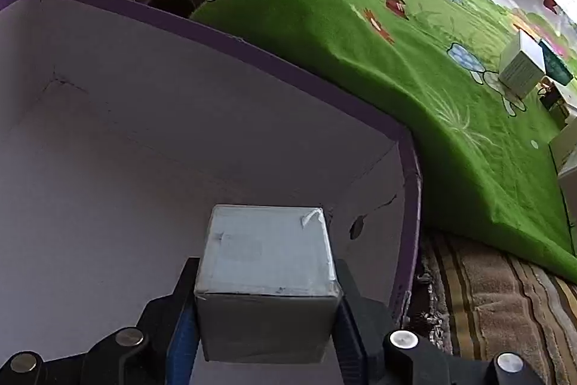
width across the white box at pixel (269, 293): 3.9 centimetres
